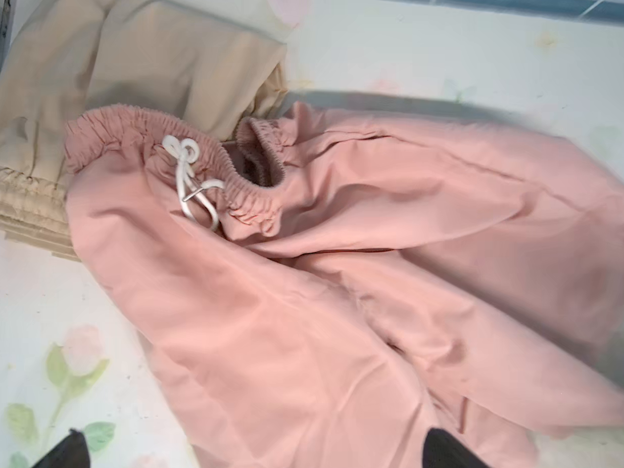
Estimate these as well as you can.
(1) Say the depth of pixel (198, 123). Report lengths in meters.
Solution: around 0.332m
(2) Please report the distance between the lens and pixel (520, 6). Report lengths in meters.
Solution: around 0.532m
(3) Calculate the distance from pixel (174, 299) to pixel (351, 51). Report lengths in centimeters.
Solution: around 35.6cm
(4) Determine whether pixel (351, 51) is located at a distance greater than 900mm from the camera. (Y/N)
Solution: N
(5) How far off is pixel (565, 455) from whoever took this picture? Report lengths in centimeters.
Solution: around 42.0cm
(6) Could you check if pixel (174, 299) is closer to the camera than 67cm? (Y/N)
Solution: Y
